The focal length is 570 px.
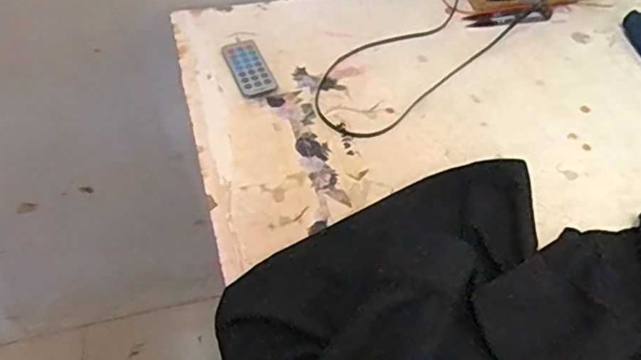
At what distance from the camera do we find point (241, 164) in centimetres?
55.6

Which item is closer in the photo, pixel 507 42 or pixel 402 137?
pixel 402 137

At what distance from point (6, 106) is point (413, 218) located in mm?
559

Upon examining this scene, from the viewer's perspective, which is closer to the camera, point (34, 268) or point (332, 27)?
point (332, 27)

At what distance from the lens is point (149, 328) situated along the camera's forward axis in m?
1.165

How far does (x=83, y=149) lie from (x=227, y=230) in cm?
40.9

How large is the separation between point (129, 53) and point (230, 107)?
0.731ft

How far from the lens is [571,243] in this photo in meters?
0.515

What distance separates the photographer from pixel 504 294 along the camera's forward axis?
447 mm

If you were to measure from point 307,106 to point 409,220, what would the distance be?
182 mm

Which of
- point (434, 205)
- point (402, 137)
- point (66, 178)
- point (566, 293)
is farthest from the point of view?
point (66, 178)

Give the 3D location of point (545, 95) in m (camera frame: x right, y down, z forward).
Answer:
(0.252, -0.094, 0.633)

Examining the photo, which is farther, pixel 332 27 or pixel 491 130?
pixel 332 27

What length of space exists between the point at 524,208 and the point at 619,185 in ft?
0.425

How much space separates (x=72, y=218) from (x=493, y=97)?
27.29 inches

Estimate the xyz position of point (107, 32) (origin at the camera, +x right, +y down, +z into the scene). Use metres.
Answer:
(-0.261, -0.182, 0.706)

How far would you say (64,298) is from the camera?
1.115 m

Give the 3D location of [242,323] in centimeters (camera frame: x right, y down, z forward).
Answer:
(-6.1, 11.4, 45.4)

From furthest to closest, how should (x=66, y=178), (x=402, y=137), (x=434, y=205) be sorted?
1. (x=66, y=178)
2. (x=402, y=137)
3. (x=434, y=205)

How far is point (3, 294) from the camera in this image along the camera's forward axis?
105.7cm

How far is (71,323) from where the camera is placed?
117.3cm

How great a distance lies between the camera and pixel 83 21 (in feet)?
2.254

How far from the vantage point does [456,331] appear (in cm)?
42.0
